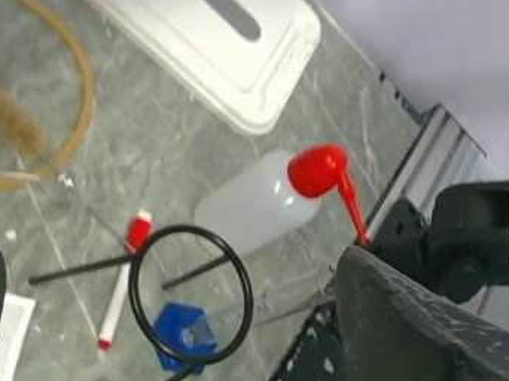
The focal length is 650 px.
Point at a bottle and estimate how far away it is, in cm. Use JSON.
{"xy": [262, 204], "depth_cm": 47.1}
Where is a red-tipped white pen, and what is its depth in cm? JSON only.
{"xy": [140, 229], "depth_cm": 50.0}
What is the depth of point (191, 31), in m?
0.607
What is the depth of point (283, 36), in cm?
67.7
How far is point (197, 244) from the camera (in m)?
0.534
